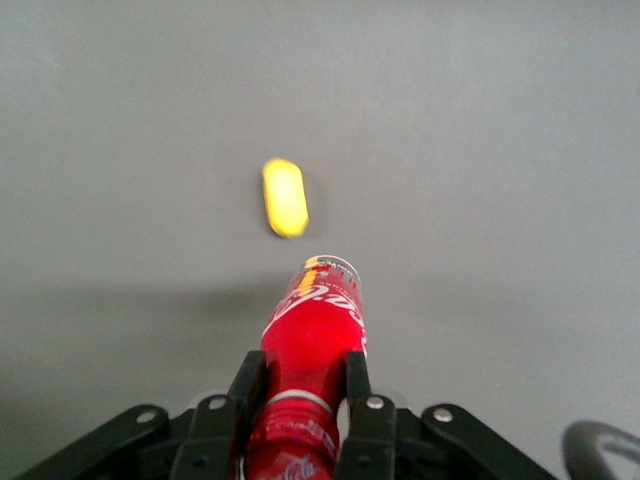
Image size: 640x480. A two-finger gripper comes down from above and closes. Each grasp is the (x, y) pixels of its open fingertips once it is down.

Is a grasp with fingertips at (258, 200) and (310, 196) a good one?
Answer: Yes

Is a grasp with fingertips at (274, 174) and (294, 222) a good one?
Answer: No

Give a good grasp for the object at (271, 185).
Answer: [[256, 201], [313, 194]]

